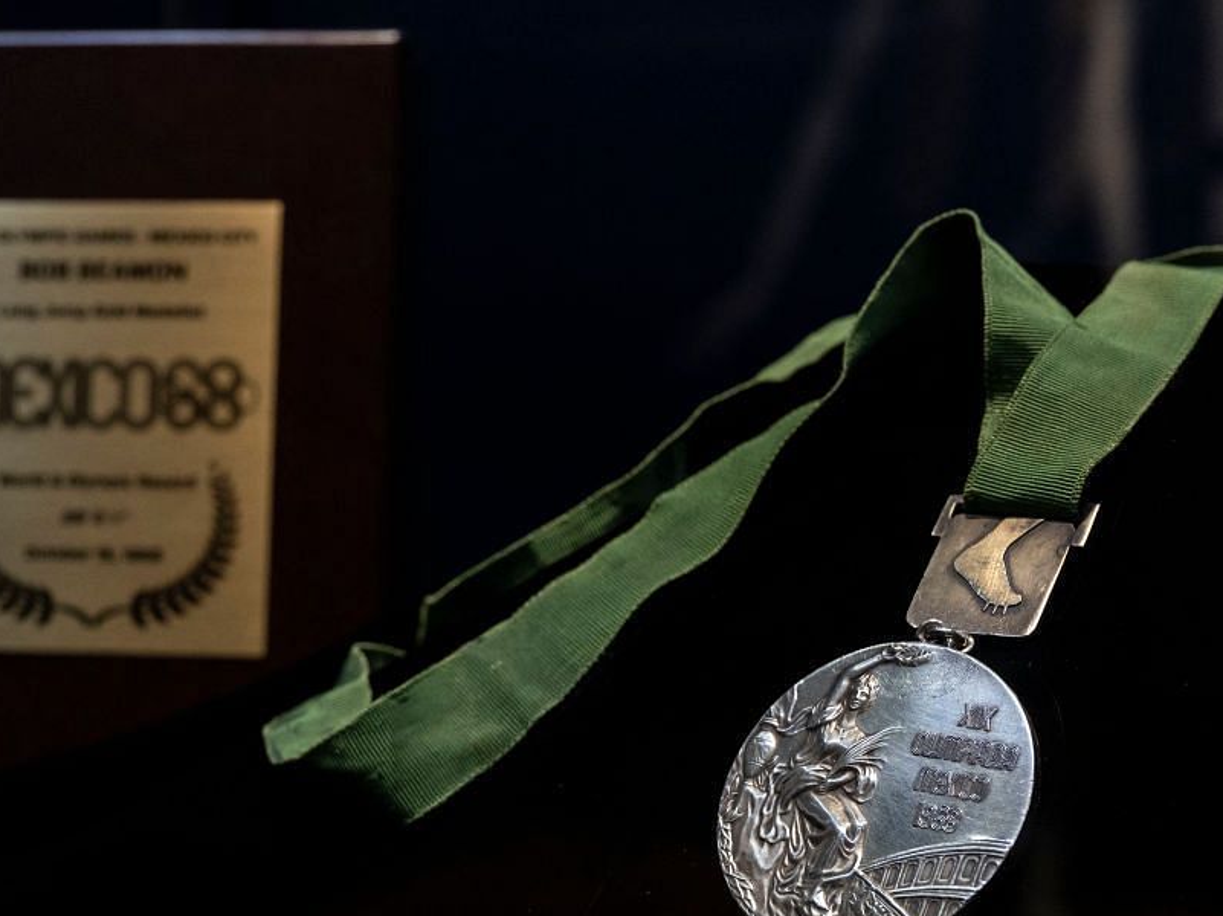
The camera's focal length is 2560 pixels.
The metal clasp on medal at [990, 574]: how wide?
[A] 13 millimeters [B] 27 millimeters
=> [B]
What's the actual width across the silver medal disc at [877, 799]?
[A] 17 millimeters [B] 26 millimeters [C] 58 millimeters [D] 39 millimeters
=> [C]
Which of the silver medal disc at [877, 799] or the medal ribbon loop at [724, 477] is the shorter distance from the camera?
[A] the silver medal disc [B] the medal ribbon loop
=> [A]
